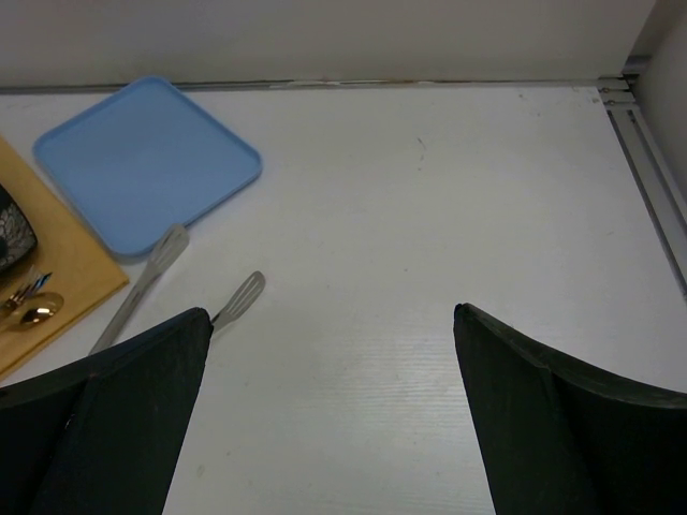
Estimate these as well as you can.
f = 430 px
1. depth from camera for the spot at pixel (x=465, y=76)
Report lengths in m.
The camera is 0.656 m from the spot at pixel (x=465, y=76).
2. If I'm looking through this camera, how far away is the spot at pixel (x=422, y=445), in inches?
It's 14.5 in away.
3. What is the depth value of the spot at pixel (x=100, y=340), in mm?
442 mm or so.
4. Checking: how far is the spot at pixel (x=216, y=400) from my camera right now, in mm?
Close to 402 mm.
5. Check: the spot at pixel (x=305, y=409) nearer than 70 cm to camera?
Yes
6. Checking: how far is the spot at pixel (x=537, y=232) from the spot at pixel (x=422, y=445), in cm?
That's roughly 27.1 cm.
